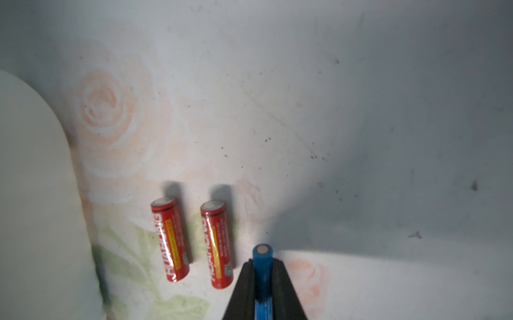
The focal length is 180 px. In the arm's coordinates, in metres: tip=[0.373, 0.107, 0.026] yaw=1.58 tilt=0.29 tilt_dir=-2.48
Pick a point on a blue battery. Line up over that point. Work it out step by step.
Blue battery: pixel (261, 253)
Where the gripper would land: (257, 266)
Offset right in the image ≈ 0.002 m
Offset up in the image ≈ 0.010 m
Image right, in the arm's axes = (cos(yaw), sin(yaw)) = (cos(1.58), sin(1.58)) = (-0.009, 1.000)
Image up, in the arm's axes = (-sin(yaw), cos(yaw)) = (-1.000, -0.009)
Move = offset right × image right + offset up × image up = 0.002 × (-0.009, 1.000) + 0.010 × (-1.000, -0.009) = (-0.010, 0.002) m
New position = tip + move = (0.373, 0.107) + (-0.010, 0.002) = (0.363, 0.109) m
Distance to move = √((-0.010)² + 0.002²) = 0.010 m
Lined up before the move (within 0.02 m)? 0.010 < 0.02, so yes
